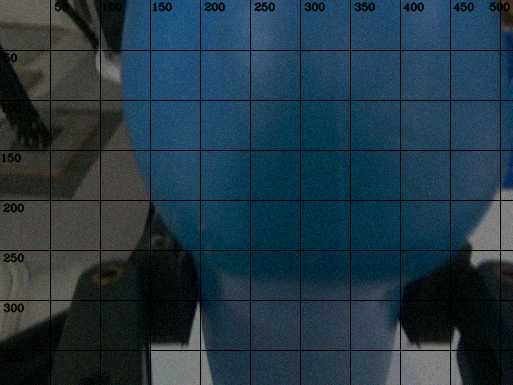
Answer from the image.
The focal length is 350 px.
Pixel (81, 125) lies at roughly 156.7 centimeters from the camera.
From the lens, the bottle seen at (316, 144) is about 4.4 centimeters away.
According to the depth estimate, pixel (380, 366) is 8.4 centimeters from the camera.
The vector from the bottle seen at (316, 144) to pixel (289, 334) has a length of 4.1 centimeters.
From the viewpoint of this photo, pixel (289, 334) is 6.7 centimeters away.
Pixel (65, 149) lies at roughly 143.9 centimeters from the camera.
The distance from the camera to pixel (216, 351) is 8.4 centimeters.
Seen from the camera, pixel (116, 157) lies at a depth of 144.5 centimeters.
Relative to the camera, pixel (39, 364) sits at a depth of 6.3 centimeters.
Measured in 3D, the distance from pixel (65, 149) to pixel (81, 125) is 17.9 centimeters.
